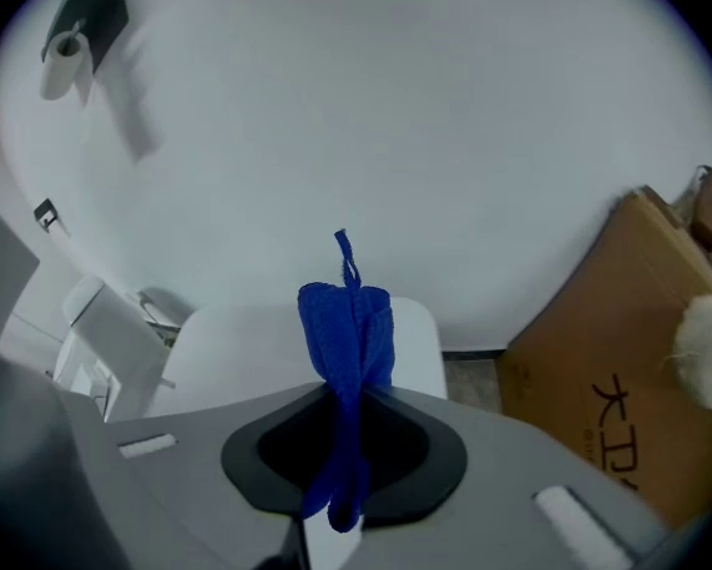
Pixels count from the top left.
Which lies at the greater depth: the point at <362, 122> or the point at <262, 154>?
=> the point at <262, 154>
Estimate how far from the lens the white rounded slab at <262, 351> is. Report lengths in centimetres. Roughly is fine. Don't use digits.
=> twenty-two centimetres
How far back from the lens is the point at <511, 240> in centimetres? Roughly is fine. Don't use digits.
=> twenty-seven centimetres
Okay, the point at <215, 294> versus the point at <322, 190>: which one's closer to the camera?
=> the point at <322, 190>
What's the as-the-crow-flies distance from the white rounded slab at <262, 351> to the point at <215, 294> in centimetres? Roughly is fine. Don't use digits.
=> forty-four centimetres
